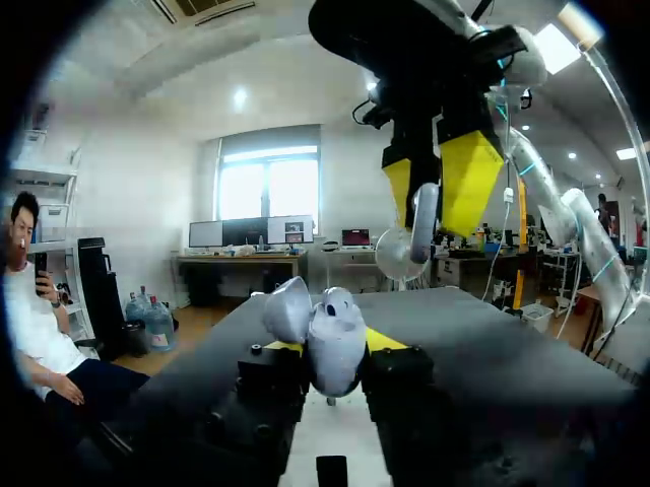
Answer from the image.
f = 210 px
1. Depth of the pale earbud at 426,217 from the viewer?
0.07 metres
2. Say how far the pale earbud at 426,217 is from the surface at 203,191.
3.54 metres
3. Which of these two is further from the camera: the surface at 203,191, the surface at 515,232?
the surface at 203,191
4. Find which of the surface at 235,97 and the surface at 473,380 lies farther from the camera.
the surface at 235,97
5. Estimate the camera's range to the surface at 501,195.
2.47 metres
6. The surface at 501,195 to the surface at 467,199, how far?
3.56 metres
